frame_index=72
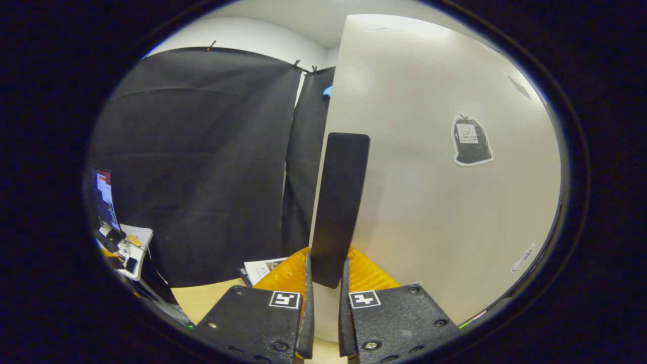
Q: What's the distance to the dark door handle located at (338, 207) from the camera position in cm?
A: 11.8
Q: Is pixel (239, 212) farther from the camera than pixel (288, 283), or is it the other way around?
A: pixel (239, 212)
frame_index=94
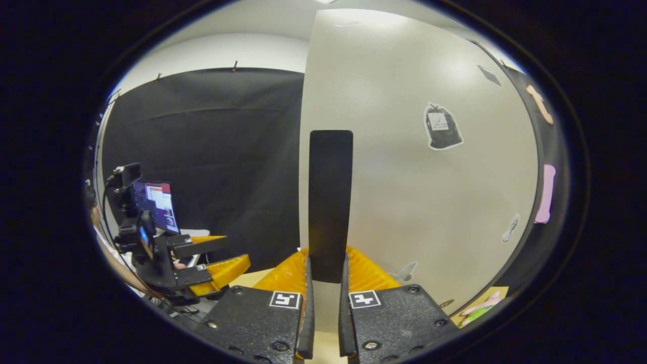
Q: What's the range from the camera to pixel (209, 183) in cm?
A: 66.0
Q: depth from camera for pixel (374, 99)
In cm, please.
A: 14.3
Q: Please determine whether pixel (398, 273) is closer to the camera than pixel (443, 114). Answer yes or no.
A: no
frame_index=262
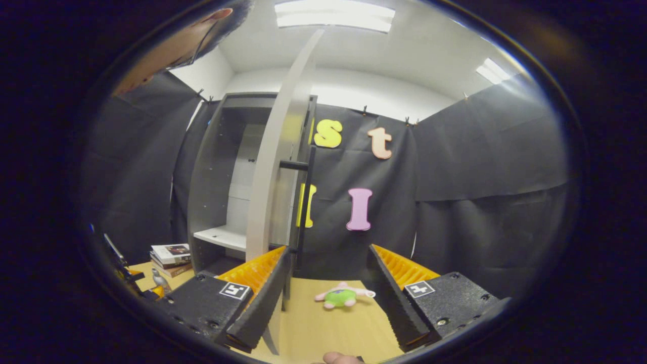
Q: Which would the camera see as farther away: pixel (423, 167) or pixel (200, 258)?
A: pixel (423, 167)
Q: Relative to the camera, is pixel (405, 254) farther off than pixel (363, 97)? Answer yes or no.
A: no
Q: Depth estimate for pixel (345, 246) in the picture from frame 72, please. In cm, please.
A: 11.7
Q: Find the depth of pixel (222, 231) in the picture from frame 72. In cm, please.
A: 75.3
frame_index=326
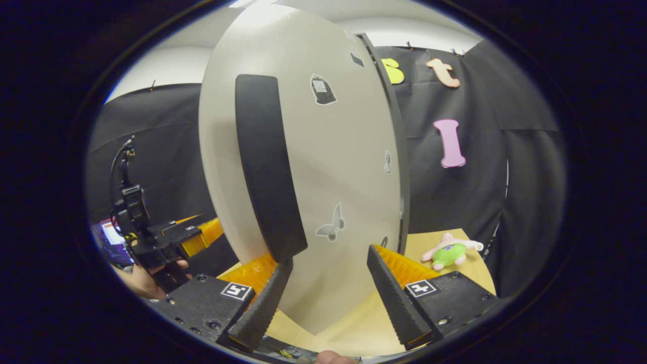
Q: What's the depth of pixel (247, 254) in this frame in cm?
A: 11.0
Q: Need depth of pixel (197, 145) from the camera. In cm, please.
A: 61.2
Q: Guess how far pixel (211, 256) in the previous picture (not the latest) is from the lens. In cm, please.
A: 53.4
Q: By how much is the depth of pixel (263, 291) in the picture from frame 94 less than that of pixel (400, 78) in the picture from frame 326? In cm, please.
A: 69.5
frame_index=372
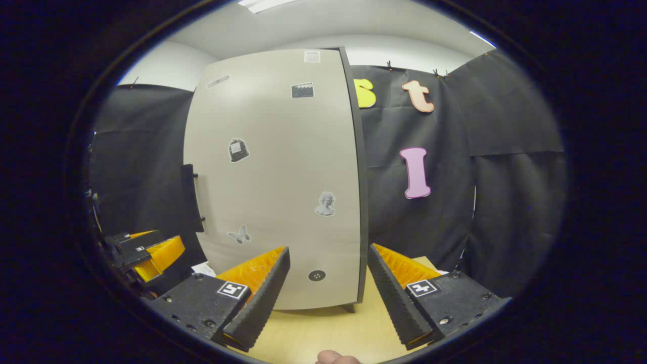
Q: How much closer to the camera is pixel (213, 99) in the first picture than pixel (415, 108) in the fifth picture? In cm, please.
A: 26.7
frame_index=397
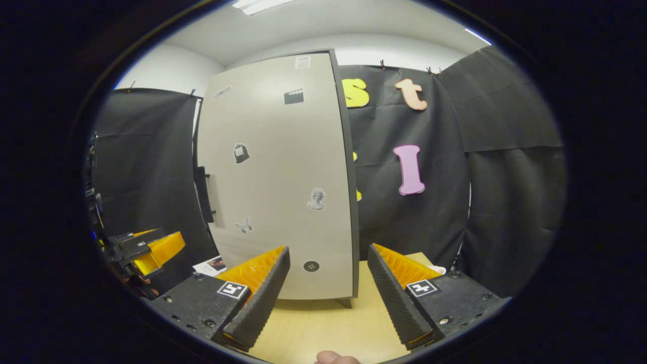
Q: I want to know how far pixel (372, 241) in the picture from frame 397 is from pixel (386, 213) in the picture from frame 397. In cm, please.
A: 22.7
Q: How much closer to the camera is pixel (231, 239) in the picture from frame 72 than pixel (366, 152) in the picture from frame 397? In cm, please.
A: 18.4
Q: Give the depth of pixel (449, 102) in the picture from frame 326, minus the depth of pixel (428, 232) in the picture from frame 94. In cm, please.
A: 52.3
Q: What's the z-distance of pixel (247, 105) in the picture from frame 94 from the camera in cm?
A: 67.5
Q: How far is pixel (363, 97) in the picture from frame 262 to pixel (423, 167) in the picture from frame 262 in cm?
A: 95.5
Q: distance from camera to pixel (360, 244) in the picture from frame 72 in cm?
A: 16.6
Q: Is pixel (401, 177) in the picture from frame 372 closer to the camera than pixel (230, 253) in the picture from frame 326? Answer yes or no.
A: no
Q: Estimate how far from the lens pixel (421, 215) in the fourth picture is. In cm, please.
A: 87.1
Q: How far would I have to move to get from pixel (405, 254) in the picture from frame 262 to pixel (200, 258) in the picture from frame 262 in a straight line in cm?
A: 119.4
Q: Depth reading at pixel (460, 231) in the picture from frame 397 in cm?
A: 79.2
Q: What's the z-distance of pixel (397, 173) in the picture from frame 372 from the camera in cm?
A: 89.4
